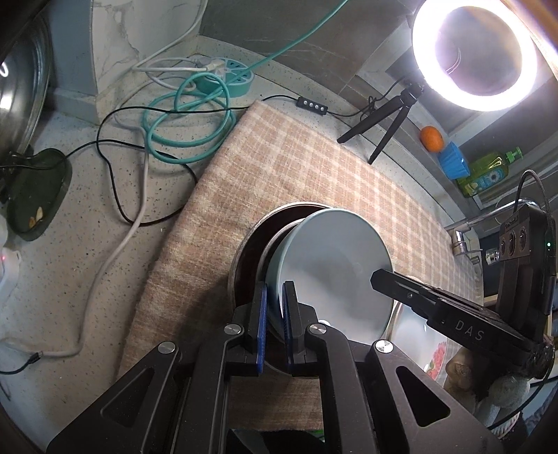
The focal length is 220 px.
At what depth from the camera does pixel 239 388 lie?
17.1 centimetres

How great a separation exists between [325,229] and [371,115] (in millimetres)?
318

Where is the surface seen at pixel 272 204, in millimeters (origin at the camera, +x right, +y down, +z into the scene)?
(-3, -31, 247)

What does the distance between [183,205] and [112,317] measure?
6.12 inches

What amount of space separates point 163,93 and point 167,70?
9.4 cm

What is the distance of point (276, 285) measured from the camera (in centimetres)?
11.6

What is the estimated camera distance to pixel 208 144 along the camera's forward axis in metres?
0.28

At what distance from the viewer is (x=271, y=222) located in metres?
0.16

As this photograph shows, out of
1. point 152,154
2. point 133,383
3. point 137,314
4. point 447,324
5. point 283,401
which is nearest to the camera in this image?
point 133,383

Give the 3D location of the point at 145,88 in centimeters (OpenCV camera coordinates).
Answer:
(-23.0, -25.3, 26.6)

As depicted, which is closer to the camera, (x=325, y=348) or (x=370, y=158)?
(x=325, y=348)

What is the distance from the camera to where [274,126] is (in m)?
0.29

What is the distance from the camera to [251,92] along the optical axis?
356mm

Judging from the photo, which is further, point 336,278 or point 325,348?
point 336,278

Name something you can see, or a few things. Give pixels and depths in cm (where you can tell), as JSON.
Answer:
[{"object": "ring light tripod", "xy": [394, 106]}, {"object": "steel bowl", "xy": [270, 241], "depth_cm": 14.9}, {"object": "blue cup", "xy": [452, 162], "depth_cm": 42.0}, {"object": "power strip", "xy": [227, 73], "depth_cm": 30.9}, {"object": "green bottle", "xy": [488, 173]}, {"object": "dark red-brown bowl", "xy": [244, 251], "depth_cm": 14.4}]

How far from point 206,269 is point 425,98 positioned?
26.68 inches

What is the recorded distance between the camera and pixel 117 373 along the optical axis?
0.14 m

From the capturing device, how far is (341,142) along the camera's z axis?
15.67 inches
